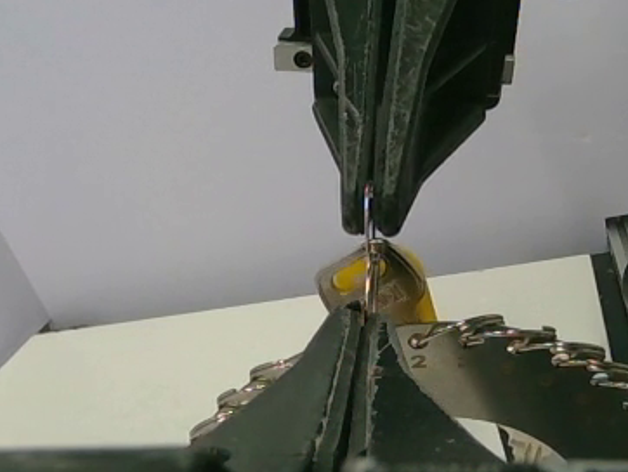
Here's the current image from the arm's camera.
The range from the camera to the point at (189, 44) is 74.2 cm.
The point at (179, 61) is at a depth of 75.4 cm.
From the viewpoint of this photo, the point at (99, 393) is 74.3 cm away.
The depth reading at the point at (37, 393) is 78.5 cm.
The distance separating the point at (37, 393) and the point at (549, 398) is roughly 72.8 cm.
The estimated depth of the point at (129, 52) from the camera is 76.5 cm.
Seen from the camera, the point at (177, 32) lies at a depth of 73.8 cm.
